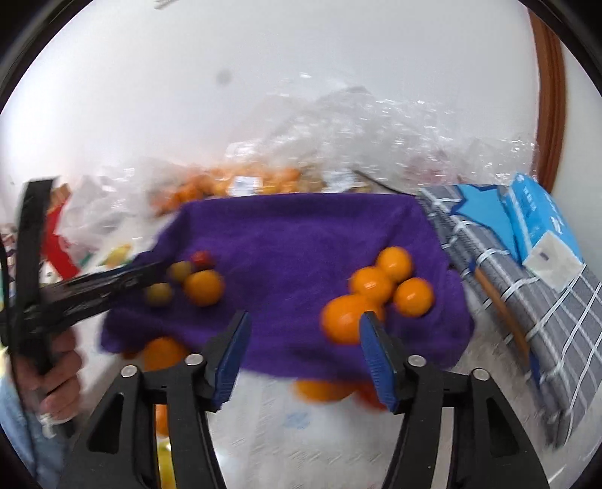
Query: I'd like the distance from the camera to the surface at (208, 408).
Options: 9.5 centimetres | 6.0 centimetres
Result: 6.0 centimetres
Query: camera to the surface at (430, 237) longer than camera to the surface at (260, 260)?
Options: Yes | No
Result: No
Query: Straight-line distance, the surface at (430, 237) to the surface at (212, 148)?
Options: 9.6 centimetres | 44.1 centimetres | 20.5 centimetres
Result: 44.1 centimetres
